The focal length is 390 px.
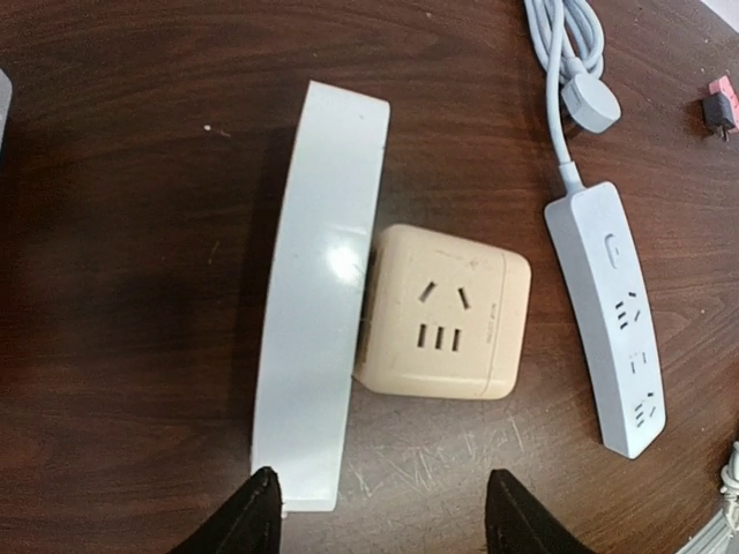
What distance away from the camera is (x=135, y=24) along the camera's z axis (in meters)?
0.145

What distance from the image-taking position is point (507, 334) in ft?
0.440

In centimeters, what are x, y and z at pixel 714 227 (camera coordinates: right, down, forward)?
(32.4, -5.8, 27.7)

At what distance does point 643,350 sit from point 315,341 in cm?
19.9

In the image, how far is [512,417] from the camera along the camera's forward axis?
0.201m

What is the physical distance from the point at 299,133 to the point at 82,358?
0.139 meters

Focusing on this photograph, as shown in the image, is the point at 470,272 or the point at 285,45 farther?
the point at 285,45

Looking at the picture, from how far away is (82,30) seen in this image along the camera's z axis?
13.6 centimetres

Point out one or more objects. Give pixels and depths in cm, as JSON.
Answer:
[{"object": "beige cube plug", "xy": [446, 313], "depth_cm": 12.7}, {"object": "white power strip socket", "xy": [609, 323], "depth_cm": 18.9}]

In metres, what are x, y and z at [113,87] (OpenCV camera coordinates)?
(-0.131, -0.099, 0.144)

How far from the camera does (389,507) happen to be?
180 millimetres

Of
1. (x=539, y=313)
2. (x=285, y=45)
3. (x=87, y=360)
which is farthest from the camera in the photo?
(x=539, y=313)

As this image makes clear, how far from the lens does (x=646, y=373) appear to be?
7.87 inches

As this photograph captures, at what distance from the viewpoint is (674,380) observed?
9.89 inches

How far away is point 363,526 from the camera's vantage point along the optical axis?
176 mm

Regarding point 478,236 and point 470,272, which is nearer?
point 470,272

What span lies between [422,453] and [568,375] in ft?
0.335

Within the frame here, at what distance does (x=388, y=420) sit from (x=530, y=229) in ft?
0.423
